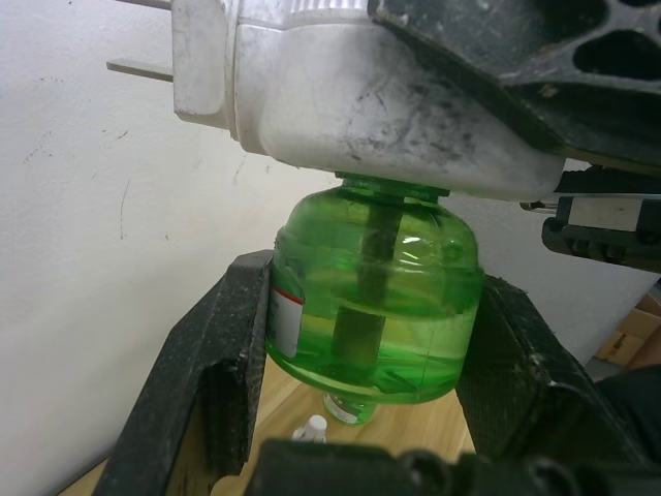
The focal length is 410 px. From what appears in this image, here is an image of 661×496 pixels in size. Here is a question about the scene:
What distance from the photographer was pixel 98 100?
0.566ft

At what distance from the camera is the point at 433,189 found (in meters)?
0.069

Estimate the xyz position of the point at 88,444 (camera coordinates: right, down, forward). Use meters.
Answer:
(-0.140, 0.117, 0.237)

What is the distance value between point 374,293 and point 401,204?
16 mm

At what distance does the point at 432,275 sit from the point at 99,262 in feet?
0.607

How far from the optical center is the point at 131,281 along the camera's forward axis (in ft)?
0.725

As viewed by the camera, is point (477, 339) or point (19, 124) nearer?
point (477, 339)

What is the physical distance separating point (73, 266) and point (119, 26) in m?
0.108

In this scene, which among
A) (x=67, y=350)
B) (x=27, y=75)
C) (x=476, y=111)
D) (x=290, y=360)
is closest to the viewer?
(x=476, y=111)

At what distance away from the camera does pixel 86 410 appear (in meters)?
0.226

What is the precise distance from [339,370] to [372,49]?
0.174ft

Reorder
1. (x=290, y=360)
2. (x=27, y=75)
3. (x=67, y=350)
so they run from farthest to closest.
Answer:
(x=67, y=350) → (x=27, y=75) → (x=290, y=360)

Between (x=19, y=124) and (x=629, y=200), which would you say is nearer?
(x=629, y=200)

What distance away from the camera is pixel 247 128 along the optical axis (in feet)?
0.217

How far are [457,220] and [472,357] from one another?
0.090ft

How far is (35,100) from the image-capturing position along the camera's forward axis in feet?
0.500

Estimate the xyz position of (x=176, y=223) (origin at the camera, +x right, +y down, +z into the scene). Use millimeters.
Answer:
(-87, -13, 234)

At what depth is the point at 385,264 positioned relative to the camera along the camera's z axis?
0.068 meters

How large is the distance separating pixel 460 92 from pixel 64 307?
20.4cm

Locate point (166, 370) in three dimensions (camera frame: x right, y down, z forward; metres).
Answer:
(-0.024, 0.019, 0.062)

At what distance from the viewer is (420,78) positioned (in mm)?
55

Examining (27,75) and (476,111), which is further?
(27,75)

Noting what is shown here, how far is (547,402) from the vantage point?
61mm
